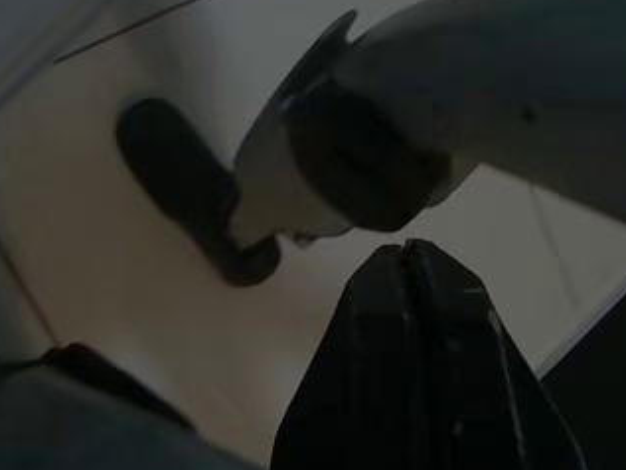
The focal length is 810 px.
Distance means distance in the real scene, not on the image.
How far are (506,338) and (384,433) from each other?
21 millimetres

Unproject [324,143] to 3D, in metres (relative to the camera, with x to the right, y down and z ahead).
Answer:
(0.005, -0.038, 0.329)

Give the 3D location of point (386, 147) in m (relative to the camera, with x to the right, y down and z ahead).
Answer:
(0.029, -0.035, 0.318)

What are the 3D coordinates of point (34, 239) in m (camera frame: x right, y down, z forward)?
(-0.211, 0.004, 0.606)

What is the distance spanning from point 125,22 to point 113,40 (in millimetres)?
18

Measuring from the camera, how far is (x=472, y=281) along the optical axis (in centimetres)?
9.6

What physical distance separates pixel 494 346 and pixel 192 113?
60.5 centimetres

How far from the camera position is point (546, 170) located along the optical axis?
25.6 cm

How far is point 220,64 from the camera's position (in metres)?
0.674

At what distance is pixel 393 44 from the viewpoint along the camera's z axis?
0.301 meters

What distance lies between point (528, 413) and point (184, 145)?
0.581 m

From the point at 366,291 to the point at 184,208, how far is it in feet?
1.838

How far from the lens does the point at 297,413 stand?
8.2 cm

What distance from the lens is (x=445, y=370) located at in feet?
0.259

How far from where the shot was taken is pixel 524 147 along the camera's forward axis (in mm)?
254

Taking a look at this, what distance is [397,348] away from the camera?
0.270ft

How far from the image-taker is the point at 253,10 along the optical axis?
68.4cm
